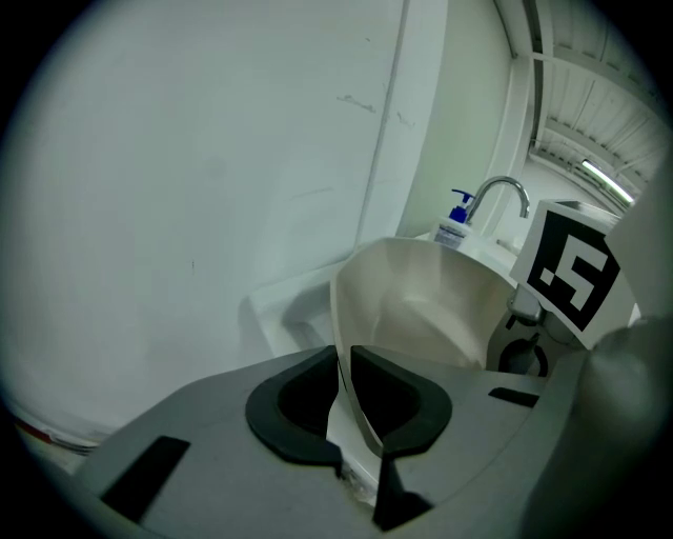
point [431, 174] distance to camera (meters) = 0.389
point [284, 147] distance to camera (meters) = 0.110
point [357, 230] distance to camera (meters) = 0.214
